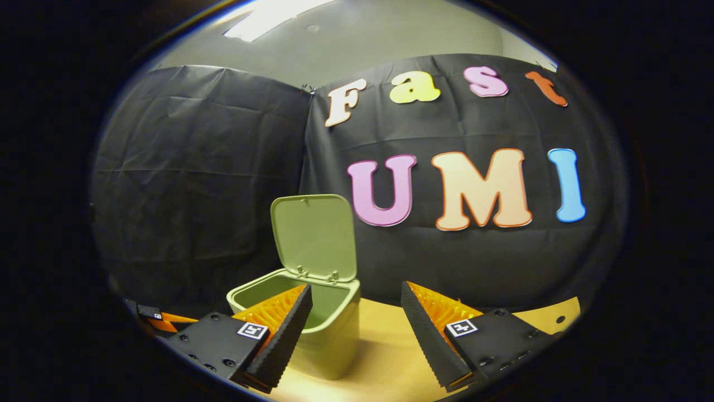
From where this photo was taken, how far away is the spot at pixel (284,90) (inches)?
33.1 inches
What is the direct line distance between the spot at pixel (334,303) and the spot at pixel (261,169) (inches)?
31.4 inches
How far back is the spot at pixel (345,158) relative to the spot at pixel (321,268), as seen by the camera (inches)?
18.7 inches
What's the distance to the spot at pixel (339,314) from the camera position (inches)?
8.2 inches
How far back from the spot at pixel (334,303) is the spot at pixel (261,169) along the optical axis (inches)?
19.1 inches
